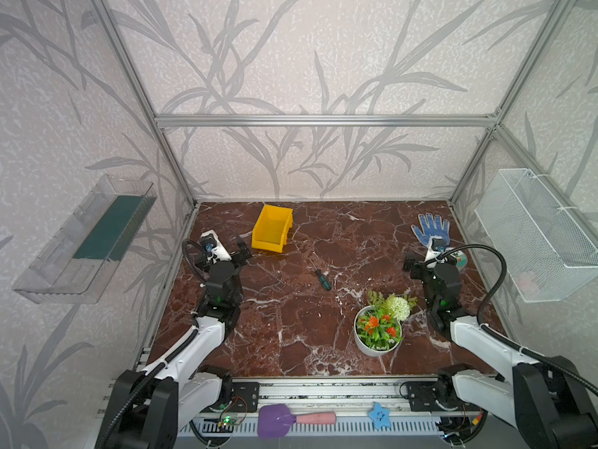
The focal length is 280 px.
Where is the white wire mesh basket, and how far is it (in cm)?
(543, 262), 78.4 cm
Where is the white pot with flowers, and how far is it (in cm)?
(377, 326), 68.9 cm
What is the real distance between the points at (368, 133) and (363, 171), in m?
0.175
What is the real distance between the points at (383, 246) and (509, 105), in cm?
63.0
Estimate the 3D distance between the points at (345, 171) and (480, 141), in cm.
51.8
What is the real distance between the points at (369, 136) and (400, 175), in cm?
24.8
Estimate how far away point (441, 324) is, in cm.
64.5
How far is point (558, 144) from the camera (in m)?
0.760
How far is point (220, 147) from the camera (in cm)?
106.7
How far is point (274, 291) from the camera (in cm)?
95.9
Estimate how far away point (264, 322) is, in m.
0.890
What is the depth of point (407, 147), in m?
1.078
